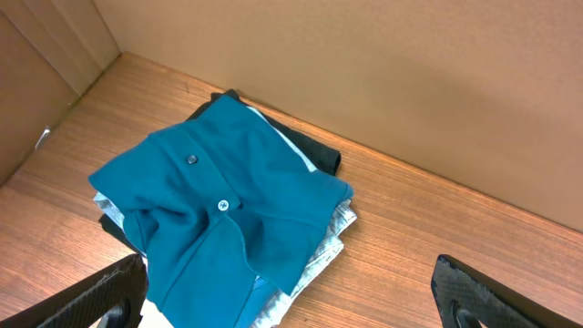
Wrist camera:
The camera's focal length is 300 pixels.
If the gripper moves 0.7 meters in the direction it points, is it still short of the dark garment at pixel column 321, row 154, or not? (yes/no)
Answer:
No
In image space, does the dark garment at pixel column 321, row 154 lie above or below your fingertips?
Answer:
Above
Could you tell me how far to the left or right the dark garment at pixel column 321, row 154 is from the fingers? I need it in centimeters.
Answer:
4.3 centimeters right
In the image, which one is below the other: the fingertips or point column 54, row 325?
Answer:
Point column 54, row 325
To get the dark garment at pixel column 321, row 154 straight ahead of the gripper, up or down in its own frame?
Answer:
Down
